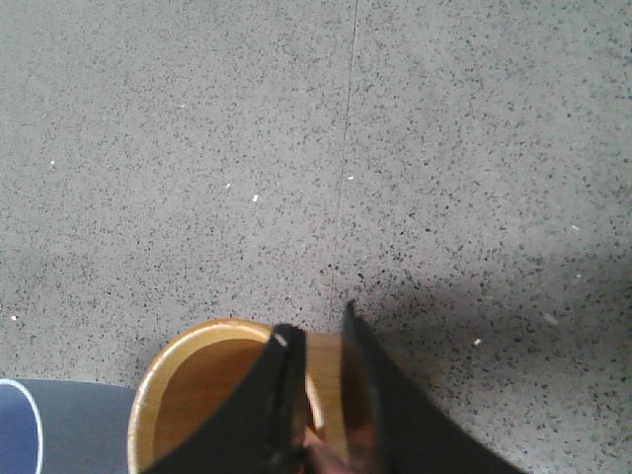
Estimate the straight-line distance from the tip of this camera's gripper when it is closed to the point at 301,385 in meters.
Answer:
0.020

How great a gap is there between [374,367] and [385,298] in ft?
0.685

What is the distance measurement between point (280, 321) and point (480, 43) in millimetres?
220

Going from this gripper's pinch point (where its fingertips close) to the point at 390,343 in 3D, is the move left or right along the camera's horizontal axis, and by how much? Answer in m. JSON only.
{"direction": "right", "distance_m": 0.043}

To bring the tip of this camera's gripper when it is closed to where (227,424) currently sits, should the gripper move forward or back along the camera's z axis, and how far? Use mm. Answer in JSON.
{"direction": "back", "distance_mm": 43}

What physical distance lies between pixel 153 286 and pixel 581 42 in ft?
1.093

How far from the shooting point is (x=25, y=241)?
46.8 cm

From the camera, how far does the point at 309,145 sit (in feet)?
1.148

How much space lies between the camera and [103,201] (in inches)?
17.06

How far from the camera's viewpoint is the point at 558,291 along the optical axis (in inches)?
10.02

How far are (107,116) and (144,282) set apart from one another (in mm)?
179

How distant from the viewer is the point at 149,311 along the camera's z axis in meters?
0.376

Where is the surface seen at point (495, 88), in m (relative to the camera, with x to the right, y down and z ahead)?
(0.112, -0.084, 0.299)

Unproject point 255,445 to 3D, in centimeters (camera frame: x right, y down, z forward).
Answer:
(-0.8, 3.0, 6.7)

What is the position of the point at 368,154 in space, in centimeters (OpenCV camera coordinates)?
(3.8, -4.8, 32.7)

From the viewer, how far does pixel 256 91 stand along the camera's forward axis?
387 millimetres

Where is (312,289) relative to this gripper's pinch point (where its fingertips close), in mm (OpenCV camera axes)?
(-3, 10, 202)

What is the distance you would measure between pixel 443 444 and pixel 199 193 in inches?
13.43

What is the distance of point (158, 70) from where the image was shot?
0.447 meters

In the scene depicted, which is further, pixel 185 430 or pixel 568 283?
pixel 568 283

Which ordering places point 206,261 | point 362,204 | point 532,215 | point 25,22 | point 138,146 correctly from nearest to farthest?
point 532,215 → point 362,204 → point 206,261 → point 138,146 → point 25,22

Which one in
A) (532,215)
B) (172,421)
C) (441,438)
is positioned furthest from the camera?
(532,215)

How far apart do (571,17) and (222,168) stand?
25.4cm

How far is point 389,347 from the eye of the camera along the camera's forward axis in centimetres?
28.6

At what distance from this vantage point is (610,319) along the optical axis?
24.1 centimetres

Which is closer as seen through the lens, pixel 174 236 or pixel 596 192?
pixel 596 192

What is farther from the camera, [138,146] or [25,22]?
[25,22]
